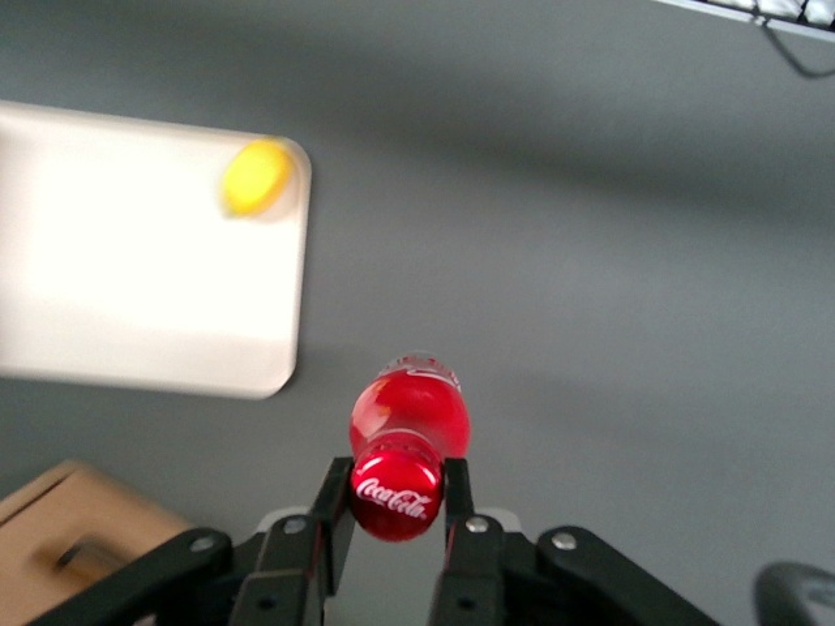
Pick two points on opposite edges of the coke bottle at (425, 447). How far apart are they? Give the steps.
Physical size ≈ 4.4 cm
Endpoints: (352, 447), (466, 447)
Size in the image = 466 − 352 = 114 px
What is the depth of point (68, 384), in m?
0.532
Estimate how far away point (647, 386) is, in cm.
58.4
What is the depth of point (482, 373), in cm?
56.6
